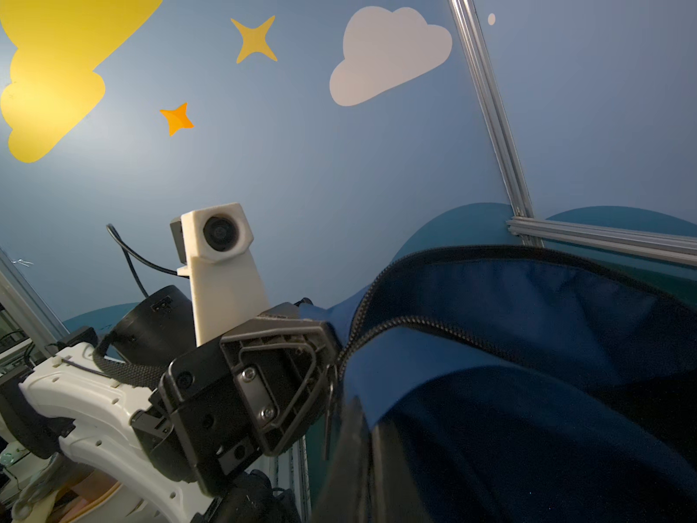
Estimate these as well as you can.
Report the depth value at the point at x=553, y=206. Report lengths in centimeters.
66.3 centimeters.

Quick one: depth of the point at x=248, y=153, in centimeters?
60.4 centimeters.

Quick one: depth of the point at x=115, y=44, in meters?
0.519 meters.

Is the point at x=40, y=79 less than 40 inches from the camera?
Yes.

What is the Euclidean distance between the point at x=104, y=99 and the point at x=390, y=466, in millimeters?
723 millimeters.

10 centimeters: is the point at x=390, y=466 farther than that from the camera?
No.

